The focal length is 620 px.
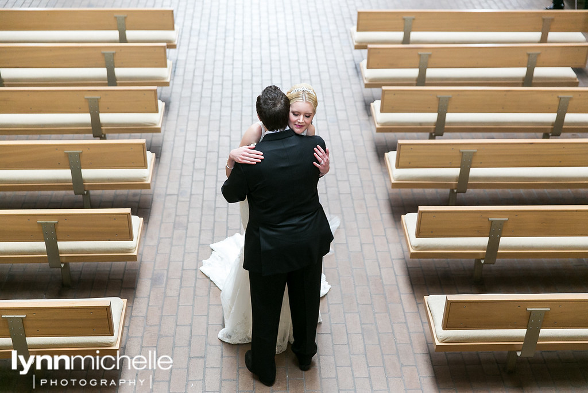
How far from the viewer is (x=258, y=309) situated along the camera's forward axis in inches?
170

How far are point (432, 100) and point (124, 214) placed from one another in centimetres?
360

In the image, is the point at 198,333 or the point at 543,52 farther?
the point at 543,52

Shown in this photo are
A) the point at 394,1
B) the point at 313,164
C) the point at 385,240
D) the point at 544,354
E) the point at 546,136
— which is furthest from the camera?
the point at 394,1

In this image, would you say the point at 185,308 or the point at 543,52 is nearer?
the point at 185,308

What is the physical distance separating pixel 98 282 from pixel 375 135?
12.2ft

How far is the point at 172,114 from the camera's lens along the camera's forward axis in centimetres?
786

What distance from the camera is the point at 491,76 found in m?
7.79

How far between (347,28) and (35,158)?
5.75 metres

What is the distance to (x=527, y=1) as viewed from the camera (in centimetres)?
1106

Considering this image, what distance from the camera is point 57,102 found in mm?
6723

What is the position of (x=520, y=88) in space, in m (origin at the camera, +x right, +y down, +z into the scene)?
(2.50, -1.18, 6.87)

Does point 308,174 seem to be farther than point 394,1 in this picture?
No

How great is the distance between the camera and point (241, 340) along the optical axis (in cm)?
499

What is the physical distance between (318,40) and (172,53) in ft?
7.30

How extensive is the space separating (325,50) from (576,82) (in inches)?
138

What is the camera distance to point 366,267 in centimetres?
579

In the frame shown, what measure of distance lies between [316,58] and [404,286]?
14.9 feet

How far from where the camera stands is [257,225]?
4.01m

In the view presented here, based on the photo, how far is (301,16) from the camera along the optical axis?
1034 centimetres

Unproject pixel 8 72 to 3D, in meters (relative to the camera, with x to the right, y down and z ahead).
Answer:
(-3.46, -1.50, 7.56)

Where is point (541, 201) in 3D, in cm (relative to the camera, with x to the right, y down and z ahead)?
(263, 5, 661)

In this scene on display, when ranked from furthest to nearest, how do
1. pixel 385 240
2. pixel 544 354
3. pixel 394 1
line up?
pixel 394 1 > pixel 385 240 > pixel 544 354
